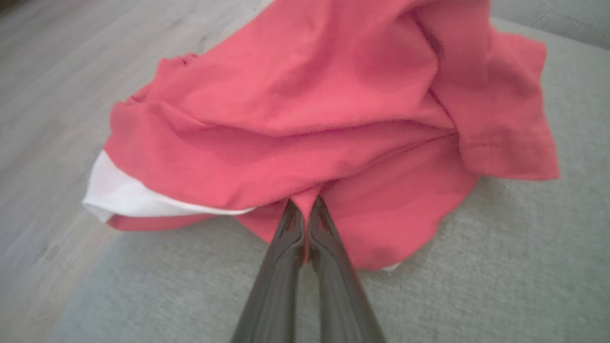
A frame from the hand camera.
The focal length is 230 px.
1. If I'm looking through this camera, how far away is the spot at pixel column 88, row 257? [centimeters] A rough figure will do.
The camera is 47 cm from the spot at pixel column 88, row 257.
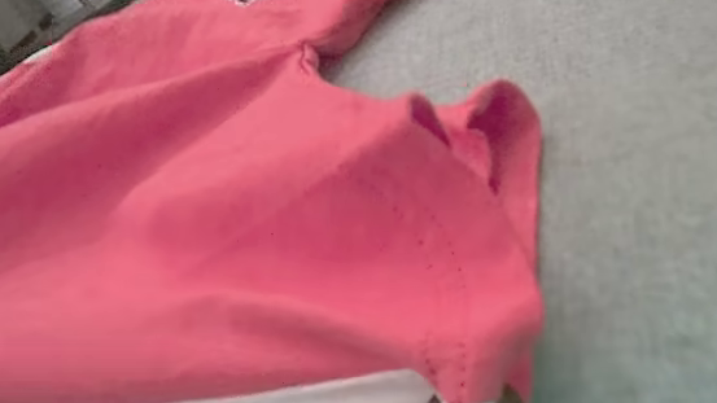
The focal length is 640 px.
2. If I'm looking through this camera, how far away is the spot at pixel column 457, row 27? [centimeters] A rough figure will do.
The camera is 23 cm from the spot at pixel column 457, row 27.
